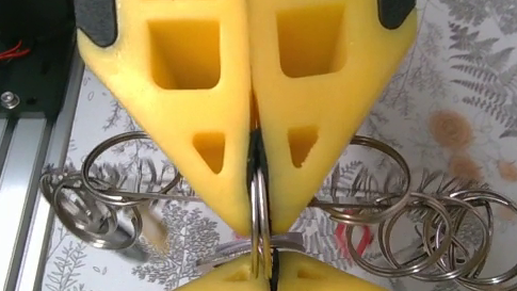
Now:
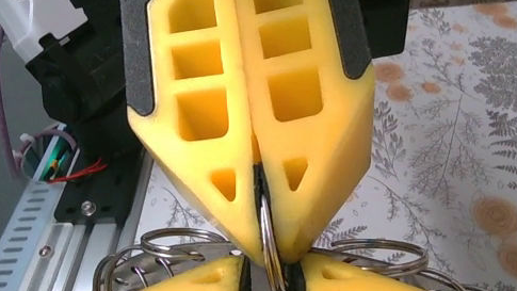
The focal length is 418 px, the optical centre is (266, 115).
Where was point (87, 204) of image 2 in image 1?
[8, 95]
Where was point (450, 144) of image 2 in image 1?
[412, 54]
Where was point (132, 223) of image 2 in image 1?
[66, 119]
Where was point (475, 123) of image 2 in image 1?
[437, 34]
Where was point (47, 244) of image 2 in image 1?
out of view
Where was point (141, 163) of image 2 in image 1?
[72, 50]
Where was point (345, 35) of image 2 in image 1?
moved
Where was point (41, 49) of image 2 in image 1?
out of view
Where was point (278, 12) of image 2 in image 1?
moved
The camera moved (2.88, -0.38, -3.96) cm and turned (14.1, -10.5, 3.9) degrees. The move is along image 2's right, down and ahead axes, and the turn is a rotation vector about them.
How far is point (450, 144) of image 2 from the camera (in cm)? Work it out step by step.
Same point in image 1: (412, 54)
Lens distortion: small
Corrected for the turn = (412, 54) rotated by (-14.1, 10.5, -3.9) degrees = (502, 144)
Parallax in x = 502 − 450 = 52 px
Pixels from centre = 502 − 266 = 236 px
Depth = (focal length × move right − pixels from centre × move ahead) ÷ parallax = (418 × 2.88 − 236 × (-3.96)) ÷ 52 = (1203.84 − (-934.56)) ÷ 52 = 2138.4 ÷ 52 = 41.1 cm
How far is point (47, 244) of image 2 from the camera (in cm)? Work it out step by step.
Same point in image 1: out of view, so can't triangulate
Depth ≈ 37.8 cm
